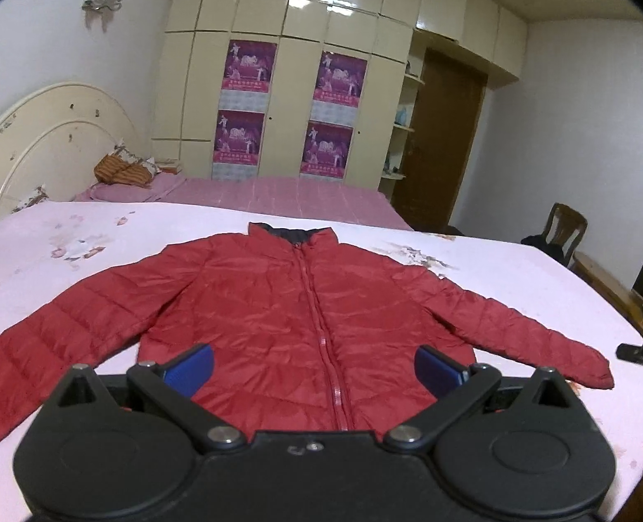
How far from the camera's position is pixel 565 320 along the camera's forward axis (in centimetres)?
53.6

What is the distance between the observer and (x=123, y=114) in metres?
1.41

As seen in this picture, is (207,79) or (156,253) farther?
(207,79)

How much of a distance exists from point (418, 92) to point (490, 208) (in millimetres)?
1278

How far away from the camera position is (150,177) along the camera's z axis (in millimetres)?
1488

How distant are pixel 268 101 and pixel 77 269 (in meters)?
2.02

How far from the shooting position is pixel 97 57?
955mm

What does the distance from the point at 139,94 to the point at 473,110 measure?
2917mm

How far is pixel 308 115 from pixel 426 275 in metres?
1.95

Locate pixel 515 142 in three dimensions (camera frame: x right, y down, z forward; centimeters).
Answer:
(174.3, -108.6, 222.7)

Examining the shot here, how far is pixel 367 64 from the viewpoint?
1949 millimetres

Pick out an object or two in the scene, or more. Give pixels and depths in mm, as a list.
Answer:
- bed [508,274]: 679 mm

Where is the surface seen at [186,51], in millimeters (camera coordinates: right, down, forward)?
(-941, -1518, 1678)

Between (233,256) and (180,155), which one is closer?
(233,256)

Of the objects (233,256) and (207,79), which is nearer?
(233,256)

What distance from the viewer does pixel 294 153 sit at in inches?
88.88

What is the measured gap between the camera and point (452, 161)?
2.85 metres

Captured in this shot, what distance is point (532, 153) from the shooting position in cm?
204.7
